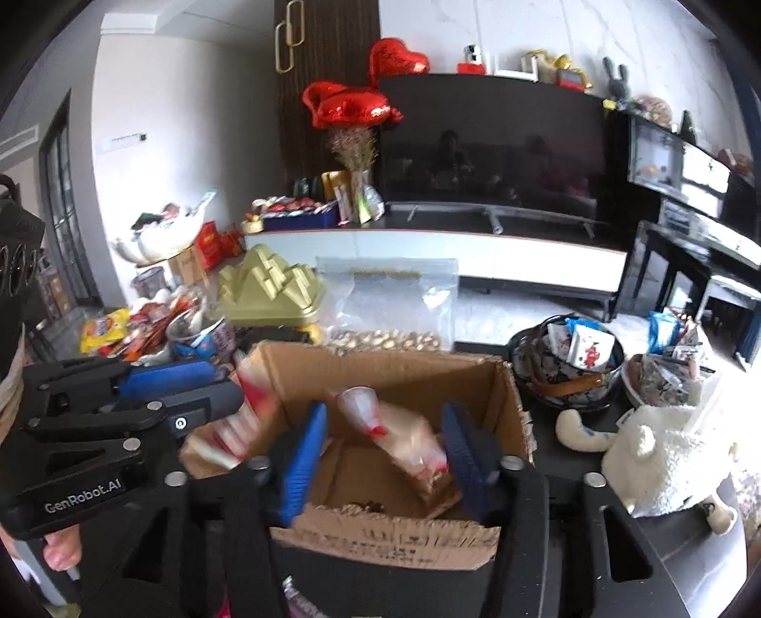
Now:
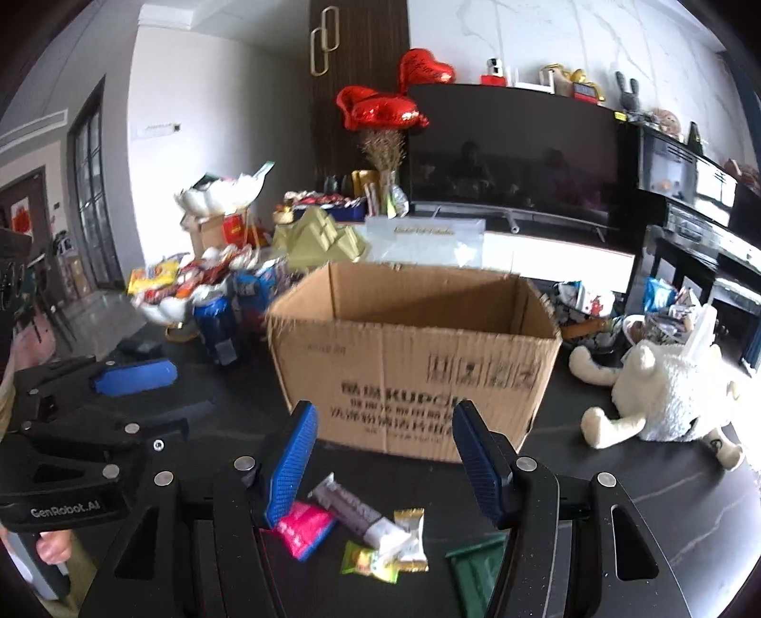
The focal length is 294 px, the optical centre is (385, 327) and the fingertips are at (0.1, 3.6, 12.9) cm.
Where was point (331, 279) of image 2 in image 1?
[267, 362]
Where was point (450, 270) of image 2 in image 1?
[408, 354]
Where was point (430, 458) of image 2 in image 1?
[387, 564]
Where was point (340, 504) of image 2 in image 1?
[295, 613]
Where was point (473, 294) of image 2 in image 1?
[441, 381]
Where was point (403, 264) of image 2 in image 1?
[347, 348]
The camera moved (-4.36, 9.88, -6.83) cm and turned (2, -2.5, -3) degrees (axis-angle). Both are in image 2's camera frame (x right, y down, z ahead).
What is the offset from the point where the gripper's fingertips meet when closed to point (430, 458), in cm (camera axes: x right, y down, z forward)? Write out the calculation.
Same point in image 1: (387, 564)
Lens distortion: too large to triangulate
Depth by eye ~ 26.6 cm
Right of the camera ~ 4.4 cm
Down from the camera ~ 12.9 cm
Offset = (right, down, depth) - fingertips = (4.4, 12.9, 26.6) - (0.1, 3.6, 12.9) = (4.3, 9.3, 13.7) cm
Between the fingers? no
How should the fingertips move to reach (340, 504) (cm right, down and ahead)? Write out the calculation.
Same point in image 1: (295, 613)
Lens distortion: too large to triangulate
Depth by eye ~ 21.9 cm
Right of the camera ~ -3.9 cm
Down from the camera ~ 15.4 cm
Offset = (right, down, depth) - fingertips = (-3.9, 15.4, 21.9) - (0.1, 3.6, 12.9) = (-4.0, 11.8, 9.0) cm
Between the fingers? no
